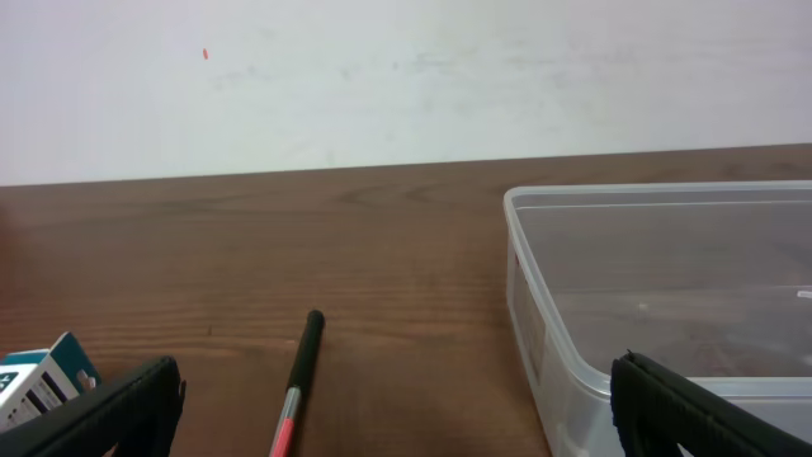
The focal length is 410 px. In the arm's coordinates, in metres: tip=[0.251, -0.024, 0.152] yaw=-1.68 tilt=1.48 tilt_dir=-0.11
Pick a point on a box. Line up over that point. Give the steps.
Box: pixel (46, 375)
Where the gripper would land: below the image
Offset right in the image ≈ -0.193 m
Offset up in the image ≈ 0.080 m
Image right, in the arm's axes = (cos(yaw), sin(yaw)) = (cos(-1.68), sin(-1.68)) = (-0.109, -0.994)
Image up, in the arm's axes = (-sin(yaw), cos(yaw)) = (0.994, -0.109)
Move = offset right × image right + offset up × image up = -0.193 × (-0.109, -0.994) + 0.080 × (0.994, -0.109) = (0.101, 0.183) m
Target = tip + move = (0.251, -0.024) + (0.101, 0.183) = (0.352, 0.159) m
Length of the move = √(0.101² + 0.183²) = 0.209 m
Lined up before the move (within 0.02 m)? 0.209 ≥ 0.02, so no
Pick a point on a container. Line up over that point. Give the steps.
Container: pixel (661, 268)
Where the gripper would land: below the image
Offset right in the image ≈ 0.214 m
Offset up in the image ≈ 0.218 m
Image right, in the arm's axes = (cos(yaw), sin(yaw)) = (cos(-1.68), sin(-1.68)) = (-0.109, -0.994)
Image up, in the arm's axes = (-sin(yaw), cos(yaw)) = (0.994, -0.109)
Move = offset right × image right + offset up × image up = 0.214 × (-0.109, -0.994) + 0.218 × (0.994, -0.109) = (0.193, -0.236) m
Target = tip + move = (0.251, -0.024) + (0.193, -0.236) = (0.444, -0.260) m
Length of the move = √(0.193² + (-0.236)²) = 0.305 m
Lined up before the move (within 0.02 m)? 0.305 ≥ 0.02, so no
